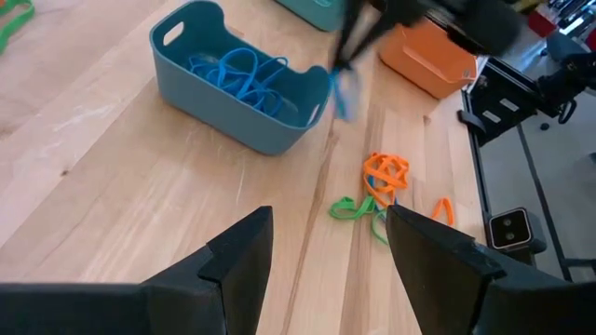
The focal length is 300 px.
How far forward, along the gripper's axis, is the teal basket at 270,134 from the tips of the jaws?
about 15.8 cm
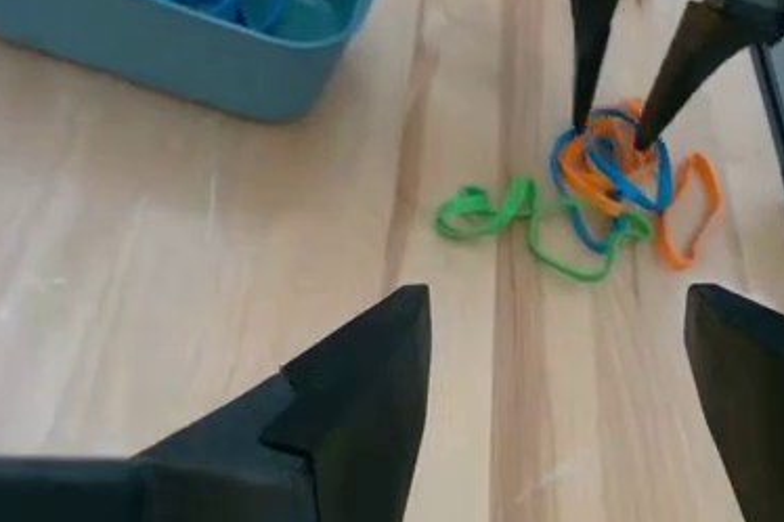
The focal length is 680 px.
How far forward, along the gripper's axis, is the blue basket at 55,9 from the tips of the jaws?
about 14.3 cm
